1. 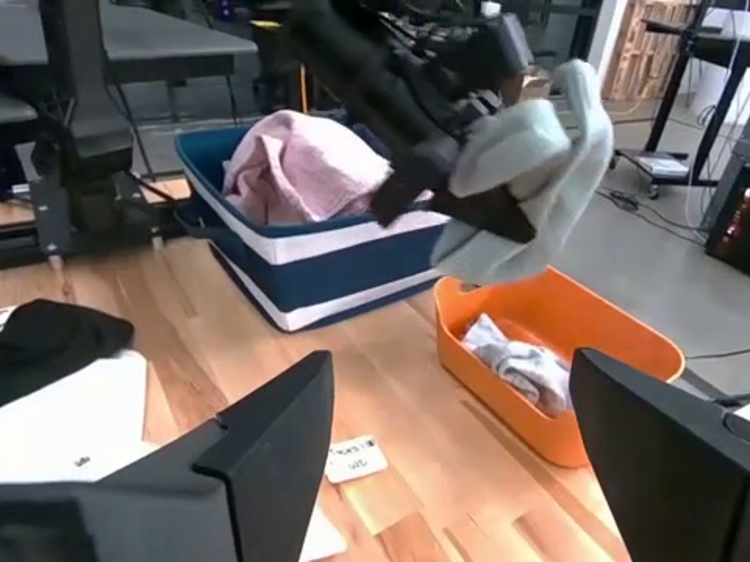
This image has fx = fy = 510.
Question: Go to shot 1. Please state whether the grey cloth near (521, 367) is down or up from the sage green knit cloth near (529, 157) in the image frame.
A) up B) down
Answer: B

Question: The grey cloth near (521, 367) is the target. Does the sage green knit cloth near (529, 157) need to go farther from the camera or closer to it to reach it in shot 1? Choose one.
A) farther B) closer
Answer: A

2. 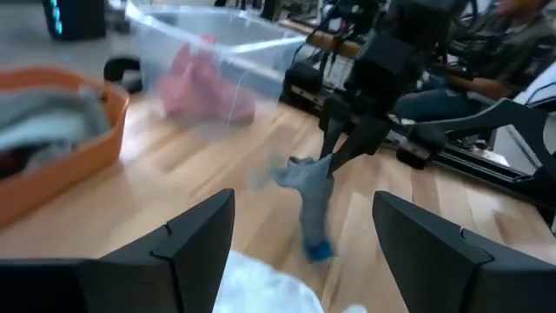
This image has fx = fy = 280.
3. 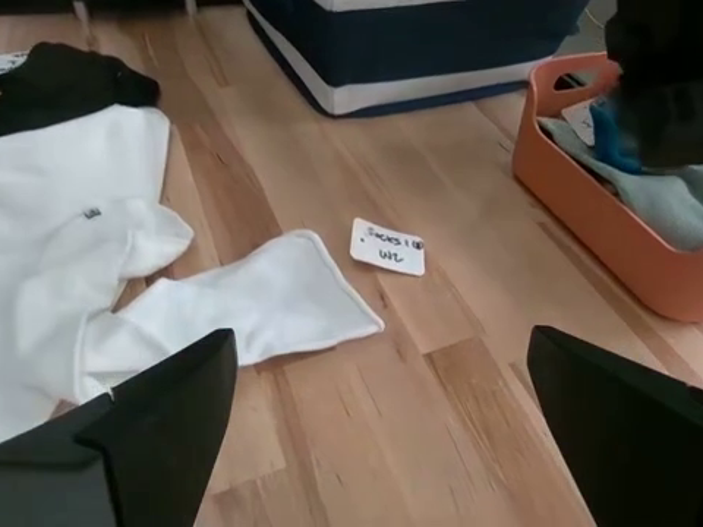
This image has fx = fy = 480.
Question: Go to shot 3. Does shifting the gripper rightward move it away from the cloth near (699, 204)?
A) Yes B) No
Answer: B

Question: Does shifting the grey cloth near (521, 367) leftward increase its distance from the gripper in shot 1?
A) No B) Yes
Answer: A

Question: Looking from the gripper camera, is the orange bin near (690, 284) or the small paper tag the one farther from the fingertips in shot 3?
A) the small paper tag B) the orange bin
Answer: B

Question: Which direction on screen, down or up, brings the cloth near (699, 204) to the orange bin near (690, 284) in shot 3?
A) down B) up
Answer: A

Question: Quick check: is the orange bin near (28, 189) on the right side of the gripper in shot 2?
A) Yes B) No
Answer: B

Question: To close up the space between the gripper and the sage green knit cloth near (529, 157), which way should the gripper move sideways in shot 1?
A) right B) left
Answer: A

